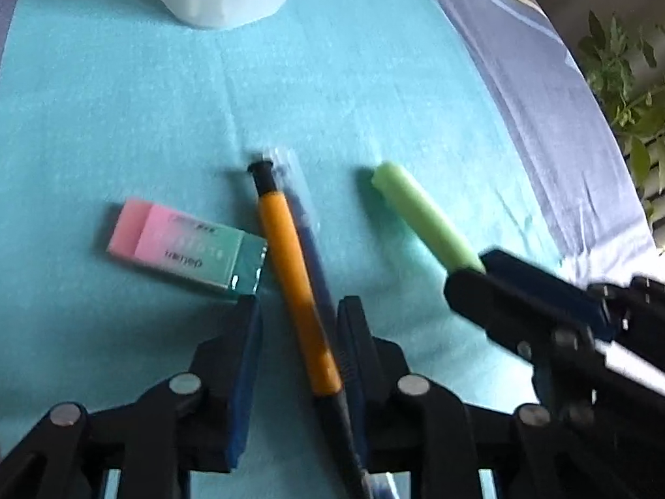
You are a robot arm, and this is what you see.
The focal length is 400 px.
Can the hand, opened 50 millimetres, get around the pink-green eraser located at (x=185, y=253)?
Yes.
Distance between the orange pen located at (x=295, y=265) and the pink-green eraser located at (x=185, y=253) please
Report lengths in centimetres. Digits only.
3.5
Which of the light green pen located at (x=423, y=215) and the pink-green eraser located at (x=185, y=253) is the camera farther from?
light green pen
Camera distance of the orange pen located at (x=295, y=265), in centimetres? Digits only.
12.8
